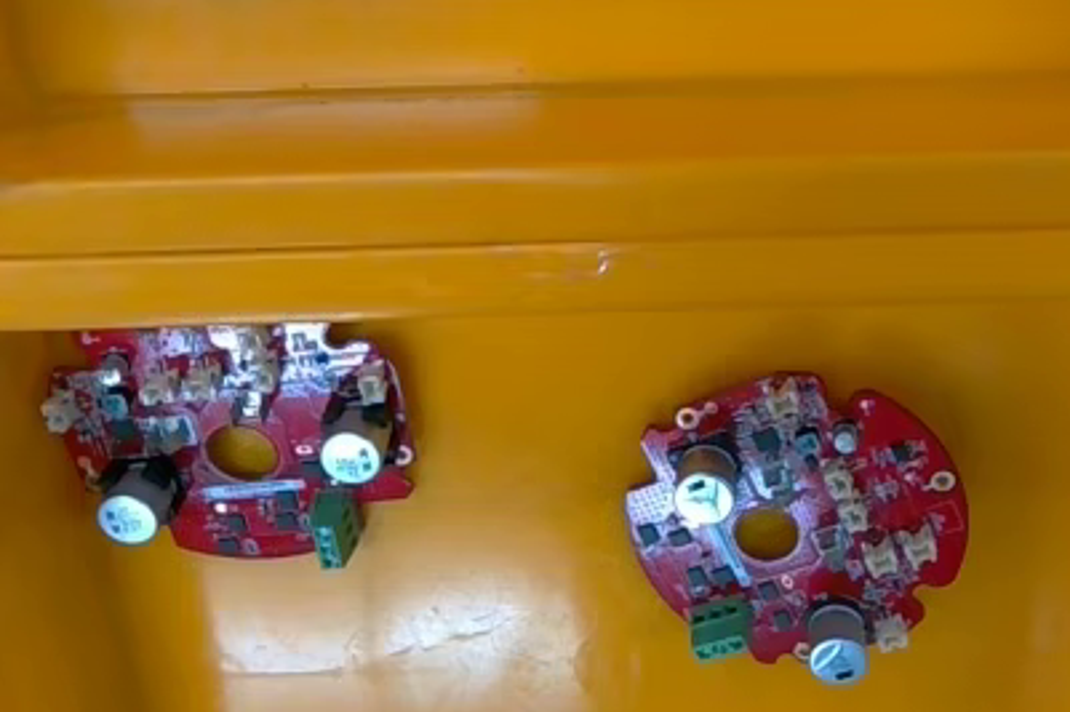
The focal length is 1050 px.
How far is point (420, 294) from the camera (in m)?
0.205
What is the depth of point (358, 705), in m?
0.317
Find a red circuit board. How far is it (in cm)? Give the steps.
Pixel: (892, 510)
Endpoints: (632, 536), (963, 495)
Size in the image = √((963 - 632)² + (536 - 495)²) = 334 px
Physical size ≈ 9.0 cm
Distance from the camera = focal length · physical size / size in the image = 1050 · 9.0 / 334 = 28.3 cm
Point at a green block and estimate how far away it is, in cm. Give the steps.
Pixel: (708, 628)
Endpoints: (692, 630), (751, 630)
Size in the image = 751 - 692 = 59 px
Physical size ≈ 1.7 cm
Distance from the camera = focal length · physical size / size in the image = 1050 · 1.7 / 59 = 30.3 cm
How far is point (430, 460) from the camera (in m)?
0.289
